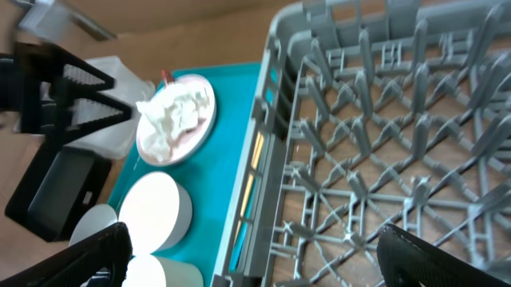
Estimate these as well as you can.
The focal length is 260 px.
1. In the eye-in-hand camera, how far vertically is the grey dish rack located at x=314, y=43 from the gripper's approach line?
up 0.052 m
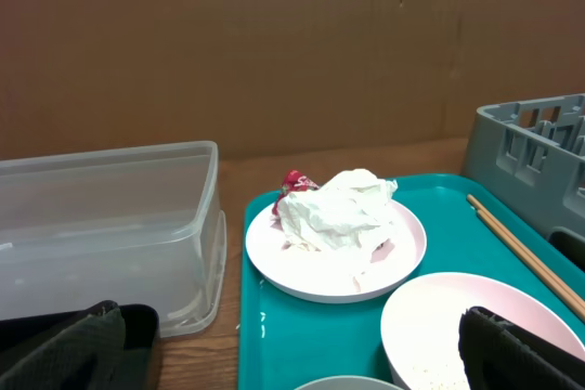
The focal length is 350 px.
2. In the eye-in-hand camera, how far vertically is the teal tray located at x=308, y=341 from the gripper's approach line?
down 0.153 m
